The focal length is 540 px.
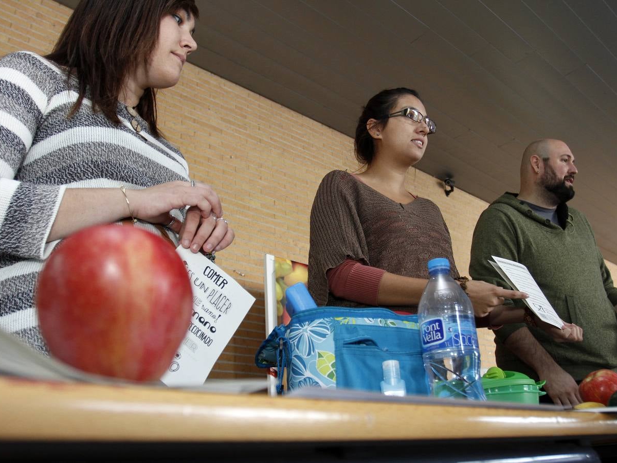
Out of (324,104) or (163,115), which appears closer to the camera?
(163,115)

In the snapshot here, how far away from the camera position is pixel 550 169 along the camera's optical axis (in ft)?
7.42

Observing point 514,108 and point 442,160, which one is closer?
point 514,108

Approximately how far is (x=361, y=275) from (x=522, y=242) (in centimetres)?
90

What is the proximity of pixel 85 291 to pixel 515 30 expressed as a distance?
13.0 feet

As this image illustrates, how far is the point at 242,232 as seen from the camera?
13.7 ft

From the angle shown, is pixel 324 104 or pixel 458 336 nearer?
pixel 458 336

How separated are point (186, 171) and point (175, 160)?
0.08m

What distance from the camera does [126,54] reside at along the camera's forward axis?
1015 mm

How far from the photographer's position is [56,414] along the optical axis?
25cm

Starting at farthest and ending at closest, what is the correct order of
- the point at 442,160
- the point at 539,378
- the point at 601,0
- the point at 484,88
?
1. the point at 442,160
2. the point at 484,88
3. the point at 601,0
4. the point at 539,378

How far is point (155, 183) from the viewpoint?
0.97 meters

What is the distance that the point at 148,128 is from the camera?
42.9 inches

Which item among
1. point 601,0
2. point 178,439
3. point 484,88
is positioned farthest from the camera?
point 484,88

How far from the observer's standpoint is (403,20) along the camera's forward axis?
3.69 meters

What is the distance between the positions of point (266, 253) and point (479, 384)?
10.9ft

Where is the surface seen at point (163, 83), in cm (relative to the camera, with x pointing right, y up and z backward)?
(-29, 30, -109)

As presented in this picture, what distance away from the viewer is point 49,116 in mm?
889

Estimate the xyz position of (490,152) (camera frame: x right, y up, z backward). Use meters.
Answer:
(1.80, 0.78, -5.32)

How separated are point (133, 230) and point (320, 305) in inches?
36.5

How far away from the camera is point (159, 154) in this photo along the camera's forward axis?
40.1 inches

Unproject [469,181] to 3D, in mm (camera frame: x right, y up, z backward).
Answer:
(1776, 552, -5932)

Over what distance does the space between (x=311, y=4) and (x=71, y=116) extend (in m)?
3.01
